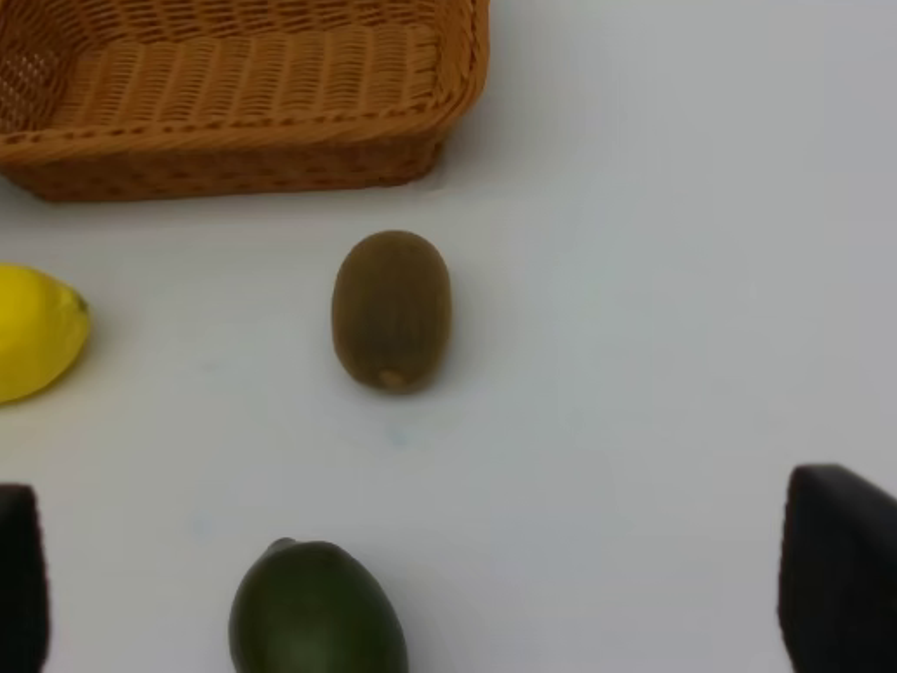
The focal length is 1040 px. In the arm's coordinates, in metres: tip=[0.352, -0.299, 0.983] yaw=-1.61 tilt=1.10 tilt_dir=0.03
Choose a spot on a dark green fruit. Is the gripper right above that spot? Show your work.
Dark green fruit: pixel (312, 613)
Spot straight below the gripper: below the image
Gap right in the image ~ -0.057 m
Gap up in the image ~ 0.081 m
Image right, in the arm's axes = (cos(yaw), sin(yaw)) = (cos(-1.61), sin(-1.61)) = (-0.039, -0.999)
Image up, in the arm's axes = (-sin(yaw), cos(yaw)) = (0.999, -0.039)
Move = gap right * image right + gap up * image up = -0.057 * (-0.039, -0.999) + 0.081 * (0.999, -0.039) = (0.083, 0.054) m
Target = tip + move = (0.352, -0.299) + (0.083, 0.054) = (0.435, -0.245) m
Distance to move = sqrt(0.083**2 + 0.054**2) = 0.099 m
Lined up (within 0.02 m)? 0.099 >= 0.02, so no
